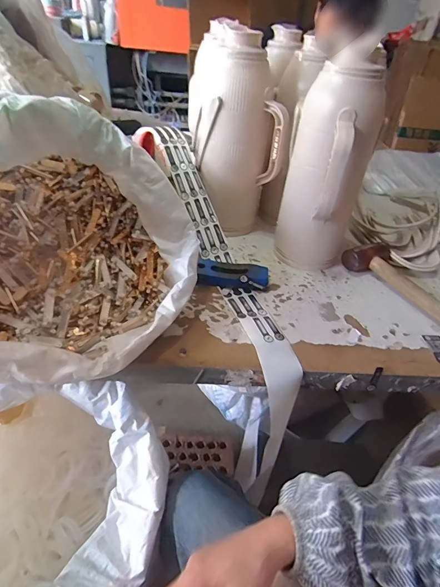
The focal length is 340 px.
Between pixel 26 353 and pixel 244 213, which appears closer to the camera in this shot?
pixel 26 353

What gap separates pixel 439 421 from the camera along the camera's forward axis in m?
0.56

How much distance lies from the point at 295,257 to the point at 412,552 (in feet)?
1.61

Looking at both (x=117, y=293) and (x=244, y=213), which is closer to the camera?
(x=117, y=293)

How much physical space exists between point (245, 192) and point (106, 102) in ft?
4.38

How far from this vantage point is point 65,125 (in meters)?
0.43

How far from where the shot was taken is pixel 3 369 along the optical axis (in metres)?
0.35

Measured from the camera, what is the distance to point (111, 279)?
52.2 centimetres

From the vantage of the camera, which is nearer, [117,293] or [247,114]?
[117,293]

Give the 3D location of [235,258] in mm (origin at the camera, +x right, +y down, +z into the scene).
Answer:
(31, -70, 687)

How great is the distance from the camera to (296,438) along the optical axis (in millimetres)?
1036

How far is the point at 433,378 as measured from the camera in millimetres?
511

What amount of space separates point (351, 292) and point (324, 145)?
26.5 centimetres

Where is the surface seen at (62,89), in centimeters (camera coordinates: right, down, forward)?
(-58.1, -75.3, 125.3)

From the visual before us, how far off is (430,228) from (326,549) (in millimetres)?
733

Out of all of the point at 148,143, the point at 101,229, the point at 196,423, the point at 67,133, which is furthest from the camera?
the point at 196,423

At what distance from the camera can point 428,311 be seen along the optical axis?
59.4cm

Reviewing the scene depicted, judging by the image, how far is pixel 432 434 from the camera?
554 millimetres

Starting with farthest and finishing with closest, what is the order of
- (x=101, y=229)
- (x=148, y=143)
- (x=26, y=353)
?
(x=148, y=143), (x=101, y=229), (x=26, y=353)

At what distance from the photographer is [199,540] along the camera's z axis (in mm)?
451

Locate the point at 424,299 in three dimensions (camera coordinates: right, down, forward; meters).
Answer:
(0.359, 0.011, 0.596)

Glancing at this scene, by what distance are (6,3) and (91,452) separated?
5.607 ft

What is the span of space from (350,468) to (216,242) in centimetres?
82.4
